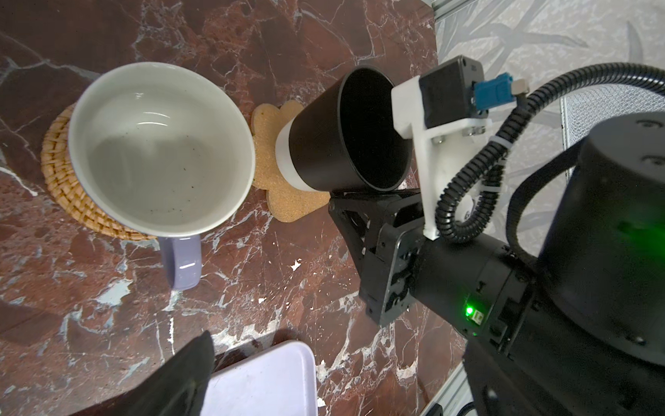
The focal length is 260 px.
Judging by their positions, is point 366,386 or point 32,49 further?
point 366,386

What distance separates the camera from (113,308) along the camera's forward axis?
0.648ft

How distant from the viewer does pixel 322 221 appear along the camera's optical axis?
32.8 cm

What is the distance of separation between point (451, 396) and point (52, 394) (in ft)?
1.97

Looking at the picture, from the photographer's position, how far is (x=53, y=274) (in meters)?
0.18

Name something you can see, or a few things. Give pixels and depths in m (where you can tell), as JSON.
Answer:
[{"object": "tan paw-shaped coaster", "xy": [289, 206], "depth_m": 0.290}, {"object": "black cup", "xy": [341, 132]}, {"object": "lavender cup", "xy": [160, 148], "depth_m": 0.211}, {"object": "golden rattan coaster", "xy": [62, 180], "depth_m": 0.177}]

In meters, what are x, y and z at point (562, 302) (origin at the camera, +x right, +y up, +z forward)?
(0.089, -0.034, 0.099)

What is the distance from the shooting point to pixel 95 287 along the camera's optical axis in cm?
19.1

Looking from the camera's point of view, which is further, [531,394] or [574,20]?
[574,20]

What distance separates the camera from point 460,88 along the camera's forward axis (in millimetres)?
132

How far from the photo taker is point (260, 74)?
278 millimetres

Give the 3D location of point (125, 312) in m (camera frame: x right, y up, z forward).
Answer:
(-0.156, -0.074, 0.202)

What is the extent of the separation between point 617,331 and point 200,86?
216mm

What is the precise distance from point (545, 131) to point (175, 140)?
23.84 inches

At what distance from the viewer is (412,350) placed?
1.468ft

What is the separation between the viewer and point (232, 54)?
0.26m

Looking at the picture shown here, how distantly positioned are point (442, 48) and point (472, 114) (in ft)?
1.93

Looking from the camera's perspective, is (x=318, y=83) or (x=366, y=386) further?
(x=366, y=386)
